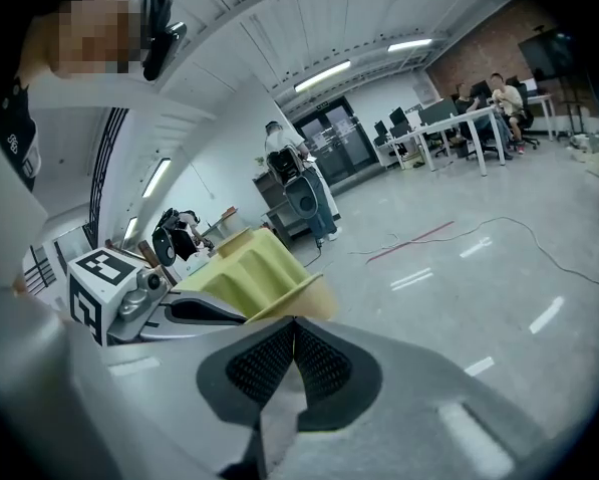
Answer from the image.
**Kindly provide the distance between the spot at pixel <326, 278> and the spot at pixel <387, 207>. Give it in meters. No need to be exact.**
1.35 meters

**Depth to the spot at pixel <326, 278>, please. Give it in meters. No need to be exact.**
1.30 meters

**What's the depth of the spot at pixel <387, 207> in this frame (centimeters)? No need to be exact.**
187 centimeters

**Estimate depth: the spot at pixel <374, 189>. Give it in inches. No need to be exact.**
116 inches

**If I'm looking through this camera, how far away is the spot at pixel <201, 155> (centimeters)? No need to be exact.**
236 centimeters

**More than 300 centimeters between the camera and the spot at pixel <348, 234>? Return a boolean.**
false

